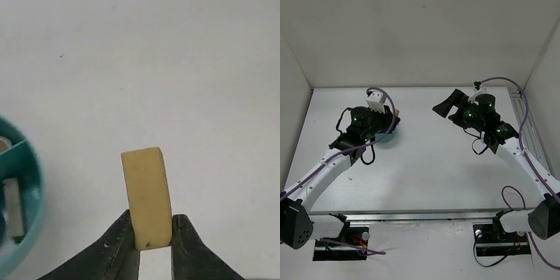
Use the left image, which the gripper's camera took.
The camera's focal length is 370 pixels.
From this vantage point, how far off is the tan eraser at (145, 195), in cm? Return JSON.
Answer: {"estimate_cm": 12.5}
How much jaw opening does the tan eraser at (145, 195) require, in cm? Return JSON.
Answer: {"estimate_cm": 1.4}
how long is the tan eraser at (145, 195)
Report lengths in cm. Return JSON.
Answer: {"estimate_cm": 3.4}
